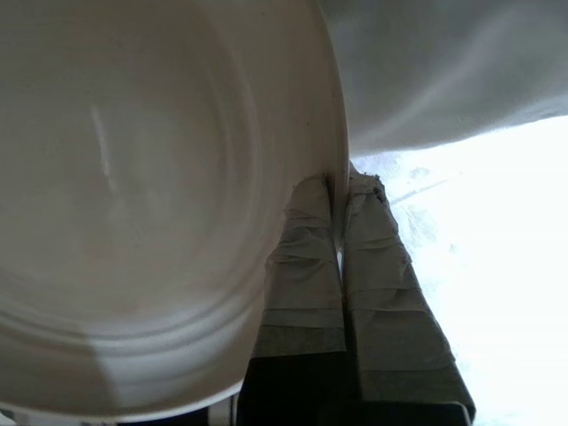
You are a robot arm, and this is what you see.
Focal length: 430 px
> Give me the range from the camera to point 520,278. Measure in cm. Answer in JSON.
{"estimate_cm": 78.9}
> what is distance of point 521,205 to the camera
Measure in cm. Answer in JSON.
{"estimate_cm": 70.7}
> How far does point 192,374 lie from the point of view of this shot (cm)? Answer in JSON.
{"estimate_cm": 17.9}
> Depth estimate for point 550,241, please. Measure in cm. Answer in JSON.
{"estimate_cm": 74.5}
